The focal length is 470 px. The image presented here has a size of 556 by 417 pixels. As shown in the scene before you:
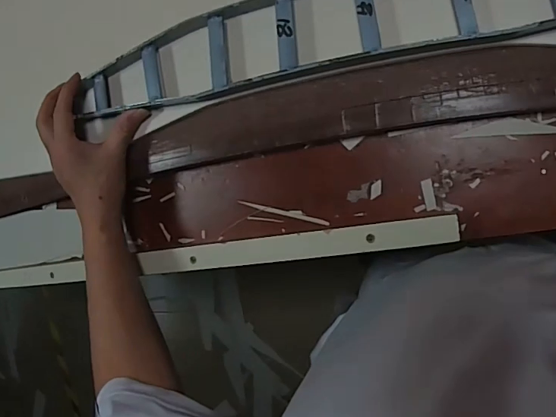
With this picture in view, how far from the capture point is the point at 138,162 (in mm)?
475

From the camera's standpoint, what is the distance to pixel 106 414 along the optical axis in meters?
0.34

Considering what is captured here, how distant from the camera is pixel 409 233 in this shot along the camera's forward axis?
384 millimetres

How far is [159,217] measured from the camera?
49.1cm

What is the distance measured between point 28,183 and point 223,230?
11.16 inches

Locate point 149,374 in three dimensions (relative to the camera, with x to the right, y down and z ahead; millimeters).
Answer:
(-119, 144, 388)

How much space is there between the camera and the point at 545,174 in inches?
13.88

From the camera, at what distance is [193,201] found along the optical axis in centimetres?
47.5

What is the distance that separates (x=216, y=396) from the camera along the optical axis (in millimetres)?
1631

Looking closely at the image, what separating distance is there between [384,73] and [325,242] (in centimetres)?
15.3

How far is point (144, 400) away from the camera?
35.4 cm

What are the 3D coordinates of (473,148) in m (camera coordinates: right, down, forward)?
(0.167, -0.053, 0.375)

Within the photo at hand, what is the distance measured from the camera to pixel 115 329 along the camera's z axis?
0.40 m

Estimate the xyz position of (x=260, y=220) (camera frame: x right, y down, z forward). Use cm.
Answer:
(-1.7, 1.1, 45.1)
